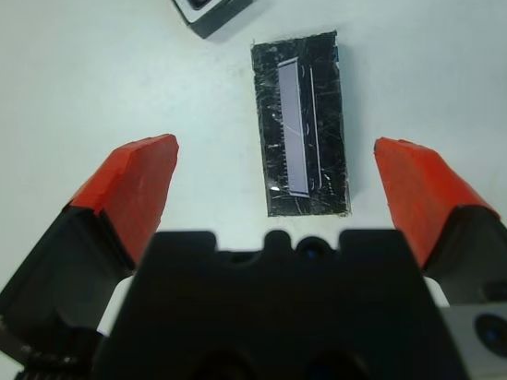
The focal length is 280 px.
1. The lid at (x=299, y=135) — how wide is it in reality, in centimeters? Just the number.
5.3
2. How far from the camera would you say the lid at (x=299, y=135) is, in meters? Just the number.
0.172
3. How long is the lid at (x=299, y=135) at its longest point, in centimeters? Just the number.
10.8
